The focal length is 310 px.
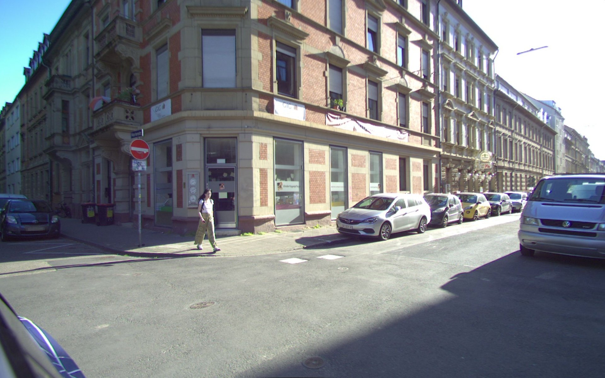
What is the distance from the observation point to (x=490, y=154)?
83.9ft

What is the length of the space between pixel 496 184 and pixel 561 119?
149 ft

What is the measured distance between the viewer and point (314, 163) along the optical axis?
43.9 feet

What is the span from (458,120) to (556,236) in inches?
841

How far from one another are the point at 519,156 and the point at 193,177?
41.4m

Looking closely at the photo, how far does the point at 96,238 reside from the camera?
1076 centimetres

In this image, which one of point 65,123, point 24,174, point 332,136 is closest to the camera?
point 332,136

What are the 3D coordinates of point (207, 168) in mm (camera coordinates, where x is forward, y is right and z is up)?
(11407, -3269, 664)

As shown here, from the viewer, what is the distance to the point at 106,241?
10.2 m

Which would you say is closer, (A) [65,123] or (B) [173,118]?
(B) [173,118]

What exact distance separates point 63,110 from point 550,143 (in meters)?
66.8

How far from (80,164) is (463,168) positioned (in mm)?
27324

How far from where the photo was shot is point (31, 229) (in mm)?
11240

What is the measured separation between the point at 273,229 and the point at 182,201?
11.2 ft

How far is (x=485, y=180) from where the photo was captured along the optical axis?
94.9 ft

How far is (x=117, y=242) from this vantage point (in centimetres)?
979

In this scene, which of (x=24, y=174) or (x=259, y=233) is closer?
(x=259, y=233)

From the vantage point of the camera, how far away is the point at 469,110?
85.0 ft

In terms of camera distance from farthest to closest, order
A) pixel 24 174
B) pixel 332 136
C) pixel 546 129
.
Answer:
1. pixel 546 129
2. pixel 24 174
3. pixel 332 136

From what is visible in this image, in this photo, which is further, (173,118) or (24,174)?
(24,174)

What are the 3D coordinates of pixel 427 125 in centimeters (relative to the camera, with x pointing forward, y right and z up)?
(2140, 882, 411)

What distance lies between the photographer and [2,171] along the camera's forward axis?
42.0 metres

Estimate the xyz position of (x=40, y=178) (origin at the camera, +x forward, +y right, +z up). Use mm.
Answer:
(27552, -22548, 824)
